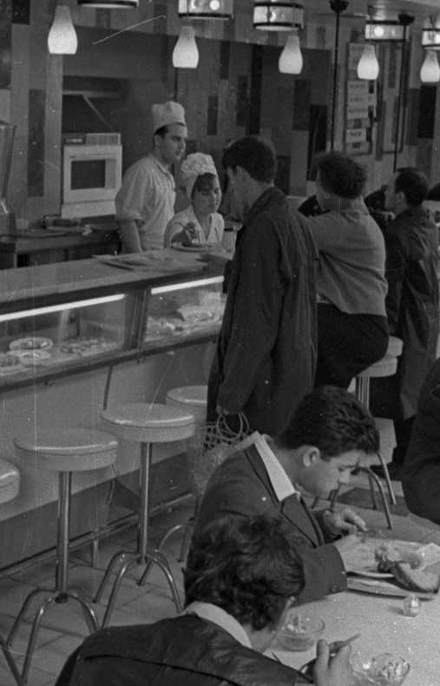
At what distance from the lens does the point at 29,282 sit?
3.85 meters

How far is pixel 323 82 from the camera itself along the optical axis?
13.6 feet

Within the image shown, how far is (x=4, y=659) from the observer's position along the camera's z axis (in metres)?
3.56

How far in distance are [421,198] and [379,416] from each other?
4.11ft

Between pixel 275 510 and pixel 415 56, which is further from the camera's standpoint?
pixel 415 56

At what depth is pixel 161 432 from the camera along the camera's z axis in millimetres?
3838

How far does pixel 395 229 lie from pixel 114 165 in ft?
6.03

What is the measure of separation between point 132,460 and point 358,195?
48.1 inches

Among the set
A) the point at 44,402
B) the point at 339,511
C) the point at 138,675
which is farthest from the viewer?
the point at 44,402

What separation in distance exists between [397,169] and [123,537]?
60.5 inches

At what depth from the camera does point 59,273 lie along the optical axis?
412 centimetres

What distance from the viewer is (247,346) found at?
3798 millimetres

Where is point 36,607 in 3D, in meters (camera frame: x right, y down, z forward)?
(-0.55, 0.79, 3.89)

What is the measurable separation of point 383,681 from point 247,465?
1.77 feet

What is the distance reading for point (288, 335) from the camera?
3829mm

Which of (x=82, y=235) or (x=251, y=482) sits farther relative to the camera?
(x=82, y=235)

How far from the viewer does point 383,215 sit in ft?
14.6

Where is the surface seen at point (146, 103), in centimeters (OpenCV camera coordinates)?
(-28, -90, 493)

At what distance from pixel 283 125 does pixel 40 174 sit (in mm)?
2615

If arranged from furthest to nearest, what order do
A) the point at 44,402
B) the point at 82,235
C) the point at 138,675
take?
the point at 82,235 > the point at 44,402 > the point at 138,675

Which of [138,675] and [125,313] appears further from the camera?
[125,313]

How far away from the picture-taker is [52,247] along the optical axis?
18.1 feet

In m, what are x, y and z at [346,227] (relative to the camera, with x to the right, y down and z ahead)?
(0.41, -0.37, 4.22)
